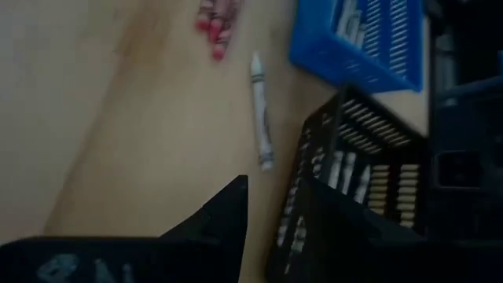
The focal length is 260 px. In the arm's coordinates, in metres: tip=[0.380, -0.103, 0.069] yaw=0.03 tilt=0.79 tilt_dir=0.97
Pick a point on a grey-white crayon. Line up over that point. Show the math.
Grey-white crayon: at (266, 158)
Where the gripper would land: (213, 197)
Offset right in the picture ≈ 0.037 m
Offset up in the picture ≈ 0.029 m
Picture right, in the arm's axes = (cos(yaw), sin(yaw)) = (cos(0.03), sin(0.03)) = (1.000, 0.030)
Picture up, in the arm's axes = (-sin(yaw), cos(yaw)) = (-0.030, 1.000)
Move = offset right × picture right + offset up × picture up = 0.037 × (1.000, 0.030) + 0.029 × (-0.030, 1.000) = (0.036, 0.030) m
Goal = tip + move = (0.380, -0.103) + (0.036, 0.030) = (0.416, -0.073) m
Distance to move = √(0.036² + 0.030²) = 0.047 m
Lined up already (within 0.02 m)? 0.047 ≥ 0.02, so no
